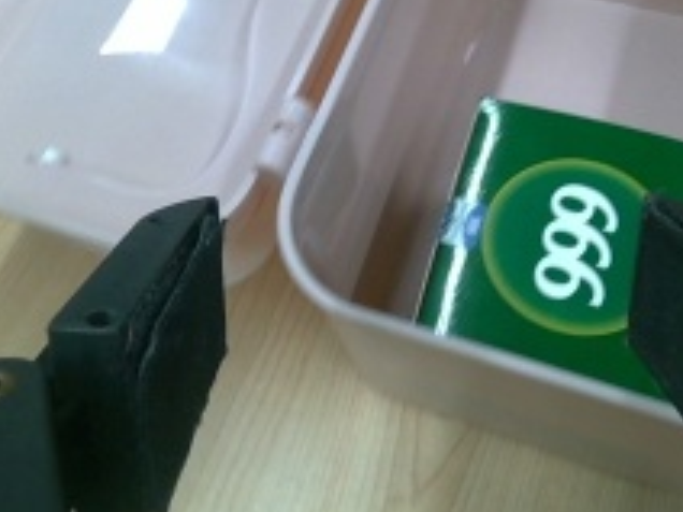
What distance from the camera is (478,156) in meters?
0.28

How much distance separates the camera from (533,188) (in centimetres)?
27.8

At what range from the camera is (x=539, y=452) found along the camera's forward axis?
0.32 m

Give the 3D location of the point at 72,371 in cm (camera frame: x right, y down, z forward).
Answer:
(-2.6, 1.1, 6.8)

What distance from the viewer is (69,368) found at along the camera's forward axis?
68 millimetres

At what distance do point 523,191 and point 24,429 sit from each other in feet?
0.80

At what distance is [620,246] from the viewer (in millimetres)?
269

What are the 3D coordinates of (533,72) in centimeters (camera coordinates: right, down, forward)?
(10.6, -10.2, 37.7)

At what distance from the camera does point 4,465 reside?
0.184 ft

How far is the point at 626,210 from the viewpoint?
27.3 cm

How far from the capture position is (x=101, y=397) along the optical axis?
0.226 feet
